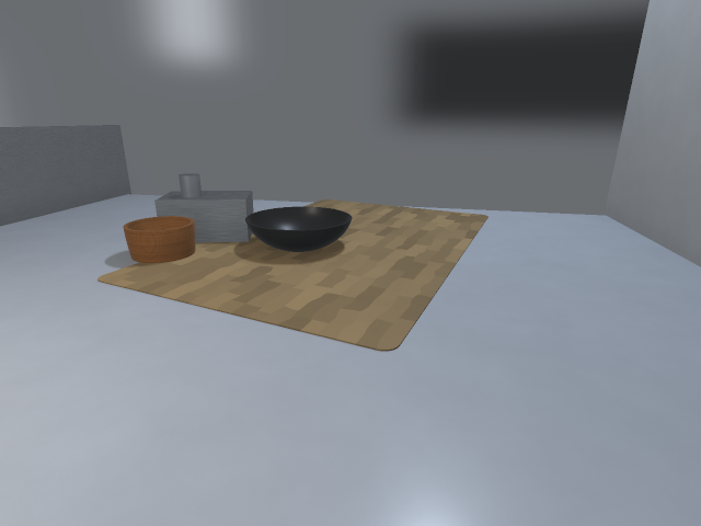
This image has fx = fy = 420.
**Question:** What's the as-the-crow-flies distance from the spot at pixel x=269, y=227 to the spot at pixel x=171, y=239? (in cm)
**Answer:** 16 cm.

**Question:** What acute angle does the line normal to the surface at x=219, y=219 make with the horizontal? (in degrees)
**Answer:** 0 deg.

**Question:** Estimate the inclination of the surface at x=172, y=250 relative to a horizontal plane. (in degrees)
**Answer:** 84 deg.

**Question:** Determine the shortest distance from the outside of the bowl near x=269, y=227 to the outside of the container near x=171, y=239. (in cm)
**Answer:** 7 cm.

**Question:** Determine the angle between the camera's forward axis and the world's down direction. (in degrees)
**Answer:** 71 deg.

